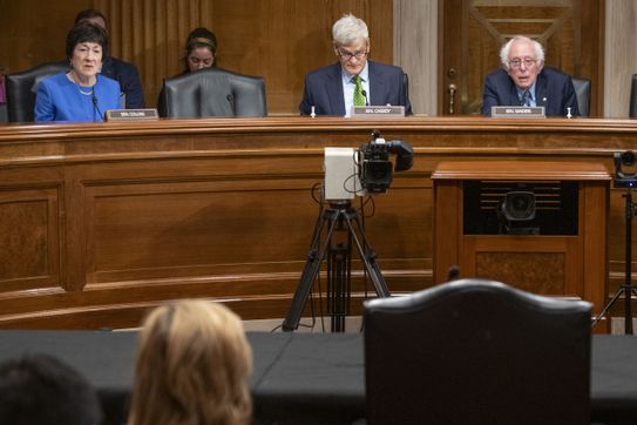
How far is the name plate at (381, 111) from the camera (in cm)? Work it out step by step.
Edges: (350, 111), (405, 111)
Real size: about 28.3 cm
Size in the image = 405 - 350 = 55 px
Focal length: about 2440 px
Depth = focal length * real size / size in the image = 2440 * 28.3 / 55 = 1255.5 cm
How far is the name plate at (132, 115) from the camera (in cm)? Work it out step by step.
Edges: (105, 115), (158, 114)
Real size: about 26.6 cm
Size in the image = sqrt((158 - 105)^2 + (115 - 114)^2) = 53 px
Depth = focal length * real size / size in the image = 2440 * 26.6 / 53 = 1224.6 cm
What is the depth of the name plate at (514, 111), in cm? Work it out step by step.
Edges: (490, 112), (545, 112)
Real size: about 28.4 cm
Size in the image = 545 - 490 = 55 px
Depth = focal length * real size / size in the image = 2440 * 28.4 / 55 = 1259.9 cm
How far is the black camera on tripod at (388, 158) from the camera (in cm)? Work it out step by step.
Edges: (377, 131), (377, 194)
Real size: about 28.9 cm
Size in the image = 194 - 131 = 63 px
Depth = focal length * real size / size in the image = 2440 * 28.9 / 63 = 1119.3 cm
